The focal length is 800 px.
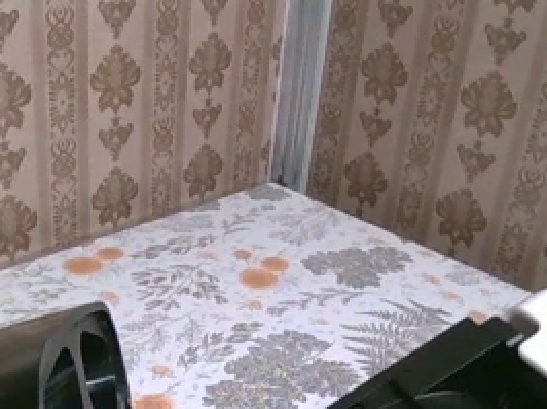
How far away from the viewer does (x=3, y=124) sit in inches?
31.03

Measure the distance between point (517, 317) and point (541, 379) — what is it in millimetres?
19

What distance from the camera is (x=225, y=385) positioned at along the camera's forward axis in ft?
2.142

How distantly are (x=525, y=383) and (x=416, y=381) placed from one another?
0.023 m

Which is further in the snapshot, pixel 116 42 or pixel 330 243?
pixel 330 243

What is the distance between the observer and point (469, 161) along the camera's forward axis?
95.9cm

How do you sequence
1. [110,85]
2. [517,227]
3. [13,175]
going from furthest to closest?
1. [517,227]
2. [110,85]
3. [13,175]

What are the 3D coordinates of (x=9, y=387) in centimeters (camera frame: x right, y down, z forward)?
(-2.2, 1.5, 6.3)

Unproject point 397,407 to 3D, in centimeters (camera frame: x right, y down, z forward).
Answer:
(2.8, 4.6, 17.8)

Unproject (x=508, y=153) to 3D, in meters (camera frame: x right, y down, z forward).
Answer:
(0.258, -0.054, 0.923)

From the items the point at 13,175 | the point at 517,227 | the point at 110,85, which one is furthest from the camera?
the point at 517,227

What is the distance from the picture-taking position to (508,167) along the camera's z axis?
36.48 inches

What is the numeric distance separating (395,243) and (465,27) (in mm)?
247

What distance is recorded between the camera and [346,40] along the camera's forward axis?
1039 mm

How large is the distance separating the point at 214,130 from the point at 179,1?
176 millimetres

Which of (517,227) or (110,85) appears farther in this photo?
(517,227)

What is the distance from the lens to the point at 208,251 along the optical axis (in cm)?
87.7

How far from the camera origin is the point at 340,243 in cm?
92.9

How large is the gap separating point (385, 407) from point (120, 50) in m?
0.748

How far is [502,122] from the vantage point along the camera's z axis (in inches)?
36.30

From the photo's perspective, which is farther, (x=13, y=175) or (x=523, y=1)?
(x=523, y=1)

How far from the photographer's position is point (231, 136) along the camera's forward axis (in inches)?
41.26

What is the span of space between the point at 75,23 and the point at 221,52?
0.709ft
